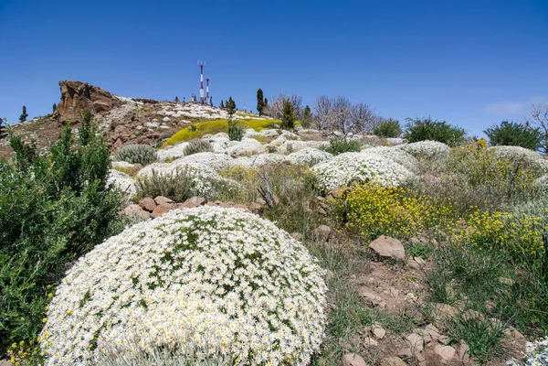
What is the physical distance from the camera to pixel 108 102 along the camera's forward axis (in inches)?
1842

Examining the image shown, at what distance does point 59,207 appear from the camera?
342 centimetres

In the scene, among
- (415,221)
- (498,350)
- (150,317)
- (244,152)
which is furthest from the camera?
(244,152)

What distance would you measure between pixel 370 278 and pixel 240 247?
2.01m

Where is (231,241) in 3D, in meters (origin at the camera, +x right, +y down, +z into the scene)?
(-0.41, 0.57, 2.90)

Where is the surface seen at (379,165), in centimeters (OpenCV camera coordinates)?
(257, -43, 725)

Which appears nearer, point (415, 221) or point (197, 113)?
point (415, 221)

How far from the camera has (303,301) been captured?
260cm

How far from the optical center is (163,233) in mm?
2936

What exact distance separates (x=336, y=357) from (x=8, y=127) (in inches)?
186

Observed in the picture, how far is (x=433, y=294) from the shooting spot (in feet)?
11.1

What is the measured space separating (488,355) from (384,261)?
63.6 inches

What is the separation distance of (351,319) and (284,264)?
0.99 metres

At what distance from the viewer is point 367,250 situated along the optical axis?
4.39m

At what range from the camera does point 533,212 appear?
4.64 m

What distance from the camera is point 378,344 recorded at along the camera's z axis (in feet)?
9.42

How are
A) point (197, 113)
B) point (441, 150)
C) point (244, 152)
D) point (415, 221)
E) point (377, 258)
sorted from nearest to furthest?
point (377, 258), point (415, 221), point (441, 150), point (244, 152), point (197, 113)

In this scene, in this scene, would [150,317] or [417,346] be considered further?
[417,346]

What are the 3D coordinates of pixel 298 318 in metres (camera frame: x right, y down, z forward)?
(0.20, 1.13, 2.48)

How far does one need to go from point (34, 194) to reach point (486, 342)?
15.6 ft

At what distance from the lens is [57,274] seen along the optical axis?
10.7 ft

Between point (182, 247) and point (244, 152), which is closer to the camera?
point (182, 247)

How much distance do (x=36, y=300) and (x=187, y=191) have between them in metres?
4.17
